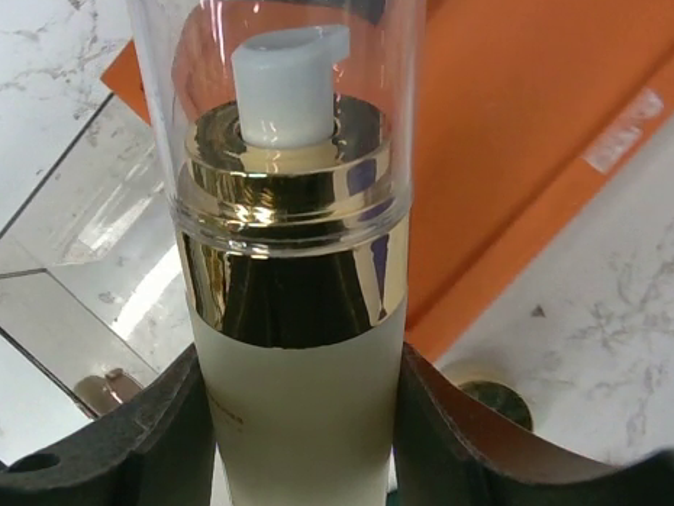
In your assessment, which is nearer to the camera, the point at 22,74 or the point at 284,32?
the point at 284,32

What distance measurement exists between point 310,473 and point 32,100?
1.125 ft

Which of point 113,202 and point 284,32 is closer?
point 284,32

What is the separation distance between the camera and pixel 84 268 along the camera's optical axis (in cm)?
36.4

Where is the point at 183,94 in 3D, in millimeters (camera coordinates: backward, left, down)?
(-83, 23, -23)

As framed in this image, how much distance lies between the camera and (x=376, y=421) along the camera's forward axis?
115 millimetres

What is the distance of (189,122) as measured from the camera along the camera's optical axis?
0.276 feet

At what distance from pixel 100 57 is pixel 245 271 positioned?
1.078 ft

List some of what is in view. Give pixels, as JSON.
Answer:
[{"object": "drawer", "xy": [70, 253]}]

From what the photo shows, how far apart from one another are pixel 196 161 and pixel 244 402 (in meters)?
0.047

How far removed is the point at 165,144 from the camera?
0.089 metres

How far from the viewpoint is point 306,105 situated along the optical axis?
0.262ft

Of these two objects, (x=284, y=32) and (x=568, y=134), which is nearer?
(x=284, y=32)

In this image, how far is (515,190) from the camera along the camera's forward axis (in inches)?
8.14

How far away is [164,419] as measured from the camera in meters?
0.091

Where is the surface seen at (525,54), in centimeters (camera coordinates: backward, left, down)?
(-20.6, -6.7, -7.0)

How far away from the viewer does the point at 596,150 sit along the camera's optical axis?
0.660ft

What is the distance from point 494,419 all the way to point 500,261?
118 mm
